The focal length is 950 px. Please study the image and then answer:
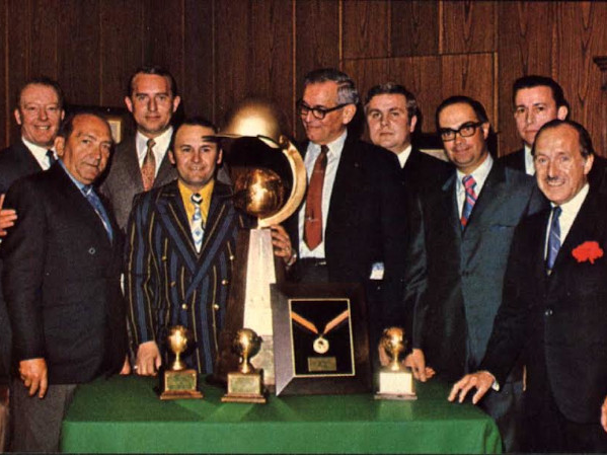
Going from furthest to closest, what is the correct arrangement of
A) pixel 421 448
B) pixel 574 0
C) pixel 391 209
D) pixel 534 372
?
pixel 574 0, pixel 391 209, pixel 534 372, pixel 421 448

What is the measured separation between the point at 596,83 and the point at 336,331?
10.0ft

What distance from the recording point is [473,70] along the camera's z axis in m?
5.62

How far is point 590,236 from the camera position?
3212 mm

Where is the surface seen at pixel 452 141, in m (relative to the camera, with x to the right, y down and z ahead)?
(0.62, -0.36, 3.97)

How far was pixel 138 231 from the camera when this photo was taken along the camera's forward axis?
3525 mm

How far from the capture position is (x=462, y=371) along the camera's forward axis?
3.90 meters

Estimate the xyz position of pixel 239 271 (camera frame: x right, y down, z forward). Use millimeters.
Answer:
(-199, 136, 2952)

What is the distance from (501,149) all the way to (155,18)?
2.27 m

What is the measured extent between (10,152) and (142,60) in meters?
1.54

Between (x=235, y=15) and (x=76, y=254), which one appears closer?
(x=76, y=254)

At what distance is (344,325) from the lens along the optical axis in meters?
2.86

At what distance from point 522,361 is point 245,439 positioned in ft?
5.67

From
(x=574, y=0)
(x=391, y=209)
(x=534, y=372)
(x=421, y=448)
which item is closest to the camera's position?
(x=421, y=448)

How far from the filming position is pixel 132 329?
3.40m

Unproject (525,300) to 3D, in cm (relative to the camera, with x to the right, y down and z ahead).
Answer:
(78, 26, 333)

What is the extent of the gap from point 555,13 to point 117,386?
363 centimetres

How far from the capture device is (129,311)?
3.38 m

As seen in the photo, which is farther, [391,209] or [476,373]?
[391,209]

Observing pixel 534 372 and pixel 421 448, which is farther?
pixel 534 372

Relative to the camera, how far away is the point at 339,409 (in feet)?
8.67

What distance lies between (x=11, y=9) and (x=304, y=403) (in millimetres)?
3576

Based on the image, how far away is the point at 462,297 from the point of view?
12.7 ft
